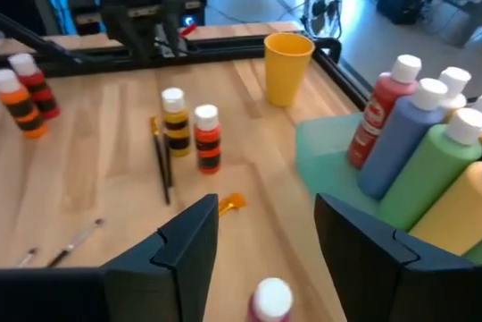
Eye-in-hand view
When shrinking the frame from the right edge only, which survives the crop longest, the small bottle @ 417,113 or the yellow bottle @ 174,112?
the yellow bottle
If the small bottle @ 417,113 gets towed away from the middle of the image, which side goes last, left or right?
left
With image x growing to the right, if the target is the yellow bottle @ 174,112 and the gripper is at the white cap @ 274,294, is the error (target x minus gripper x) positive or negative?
negative
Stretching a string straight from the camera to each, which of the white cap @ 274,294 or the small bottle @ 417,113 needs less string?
the white cap
